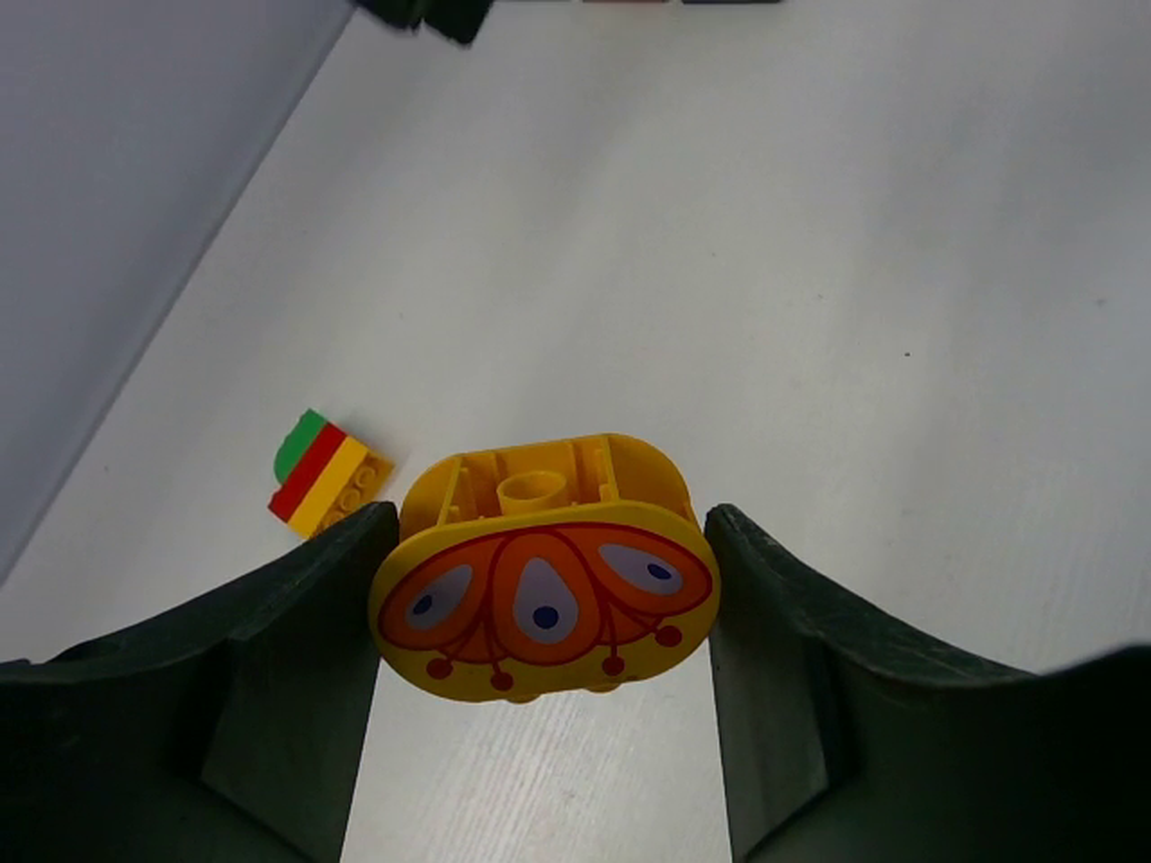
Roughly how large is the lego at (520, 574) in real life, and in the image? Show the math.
Real span: about 5.9 cm
Opposite edges: (371, 595), (709, 548)
Span in pixels = sqrt((709 - 371)^2 + (595 - 548)^2) = 341 px
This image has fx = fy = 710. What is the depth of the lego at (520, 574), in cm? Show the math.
Depth = focal length * real span / span in pixels = 710 * 5.9 / 341 = 12.3 cm
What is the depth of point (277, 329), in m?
0.518
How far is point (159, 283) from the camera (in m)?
0.585
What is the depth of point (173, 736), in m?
0.065
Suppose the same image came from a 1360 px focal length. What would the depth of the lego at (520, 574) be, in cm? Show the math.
Depth = focal length * real span / span in pixels = 1360 * 5.9 / 341 = 23.5 cm
